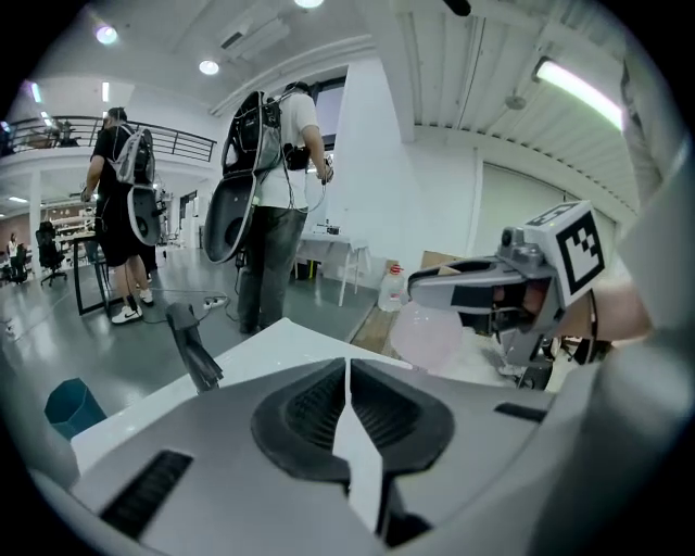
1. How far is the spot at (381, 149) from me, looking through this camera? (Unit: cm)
Approximately 226.3 cm.
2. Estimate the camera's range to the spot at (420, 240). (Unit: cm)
About 239.7 cm from the camera.
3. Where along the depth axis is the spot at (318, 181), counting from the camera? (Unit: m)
Depth: 3.176 m.
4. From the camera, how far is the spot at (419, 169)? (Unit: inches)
Maybe 84.5 in.
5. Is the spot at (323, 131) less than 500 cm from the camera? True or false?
true
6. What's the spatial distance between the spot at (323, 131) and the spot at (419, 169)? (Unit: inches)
It comes to 92.8 in.
